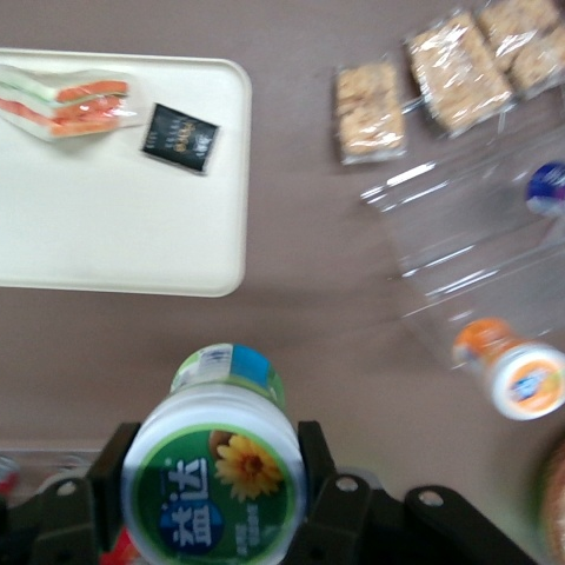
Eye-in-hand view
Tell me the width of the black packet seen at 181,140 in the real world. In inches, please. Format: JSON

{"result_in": 2.7}

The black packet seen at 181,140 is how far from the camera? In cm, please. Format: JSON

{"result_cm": 48.6}

